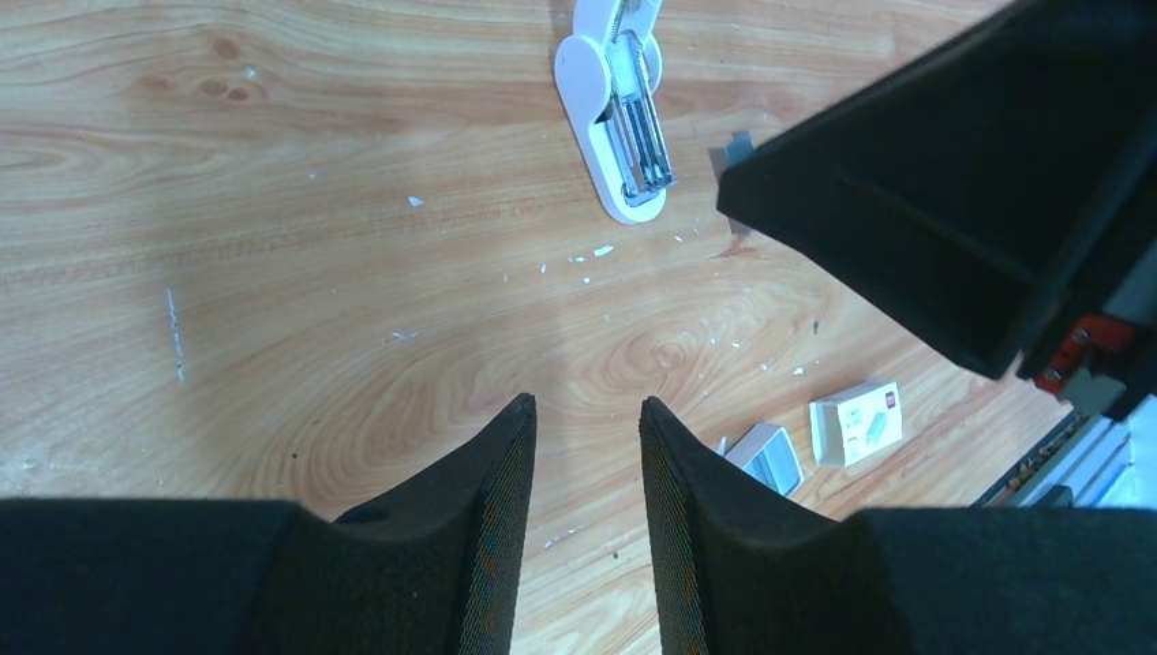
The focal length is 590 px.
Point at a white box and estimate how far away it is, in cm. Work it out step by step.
Pixel: (857, 425)
Endpoints: (851, 388), (861, 460)
Apparent size = sqrt((861 - 851)^2 + (460 - 388)^2) = 73 px
True size: about 3.4 cm
Distance = focal length * true size / apparent size = 590 * 3.4 / 73 = 27.5 cm
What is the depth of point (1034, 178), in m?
0.102
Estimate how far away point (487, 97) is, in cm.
18.9
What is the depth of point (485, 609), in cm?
7.7
